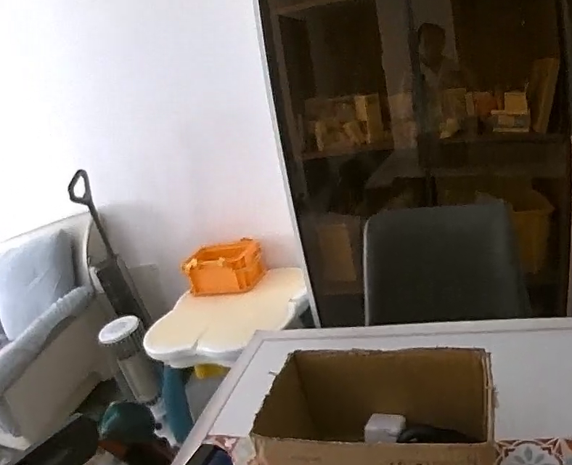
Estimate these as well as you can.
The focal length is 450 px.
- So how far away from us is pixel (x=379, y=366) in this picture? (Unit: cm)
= 49
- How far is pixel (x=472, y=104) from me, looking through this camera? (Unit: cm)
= 129
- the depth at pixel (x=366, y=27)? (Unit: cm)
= 120
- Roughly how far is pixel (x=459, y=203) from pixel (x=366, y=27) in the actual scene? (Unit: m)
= 0.62
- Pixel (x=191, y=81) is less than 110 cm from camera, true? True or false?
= false
